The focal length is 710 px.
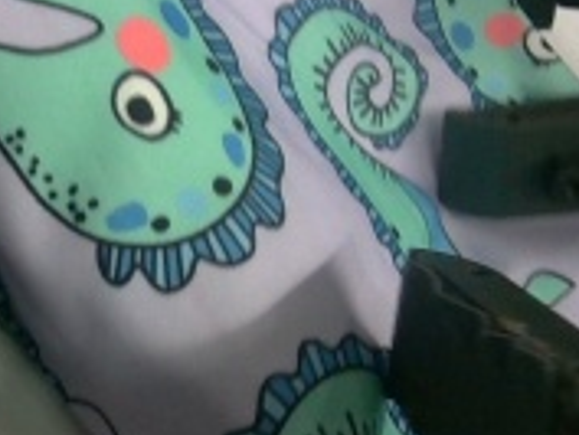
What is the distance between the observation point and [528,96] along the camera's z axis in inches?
6.61

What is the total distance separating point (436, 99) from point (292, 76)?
0.137ft

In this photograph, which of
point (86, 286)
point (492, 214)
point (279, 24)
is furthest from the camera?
point (492, 214)

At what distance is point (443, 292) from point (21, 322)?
0.053 m

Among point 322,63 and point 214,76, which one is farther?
point 322,63

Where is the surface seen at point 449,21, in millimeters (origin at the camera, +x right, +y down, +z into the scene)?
(32, -41, 164)

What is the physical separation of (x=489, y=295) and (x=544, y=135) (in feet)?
0.220

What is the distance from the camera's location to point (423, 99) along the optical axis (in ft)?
0.500

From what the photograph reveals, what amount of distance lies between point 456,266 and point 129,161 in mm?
42

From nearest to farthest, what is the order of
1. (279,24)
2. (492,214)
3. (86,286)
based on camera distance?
(86,286) < (279,24) < (492,214)

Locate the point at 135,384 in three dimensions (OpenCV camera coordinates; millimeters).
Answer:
(-20, 21, 88)

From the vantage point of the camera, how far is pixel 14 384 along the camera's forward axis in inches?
3.85

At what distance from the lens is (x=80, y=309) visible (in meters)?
0.087

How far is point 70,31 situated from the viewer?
0.090m

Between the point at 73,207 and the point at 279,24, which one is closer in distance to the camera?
the point at 73,207

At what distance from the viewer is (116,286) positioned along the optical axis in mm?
87

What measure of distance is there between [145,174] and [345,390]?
0.129 ft

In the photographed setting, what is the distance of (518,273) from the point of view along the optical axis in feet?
0.522

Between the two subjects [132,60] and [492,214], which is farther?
[492,214]

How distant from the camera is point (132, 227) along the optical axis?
3.48 inches

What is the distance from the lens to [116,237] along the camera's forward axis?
87 mm

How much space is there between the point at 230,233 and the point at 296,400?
0.023 metres

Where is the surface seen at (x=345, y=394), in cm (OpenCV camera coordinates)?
(0.7, 2.4, 9.8)
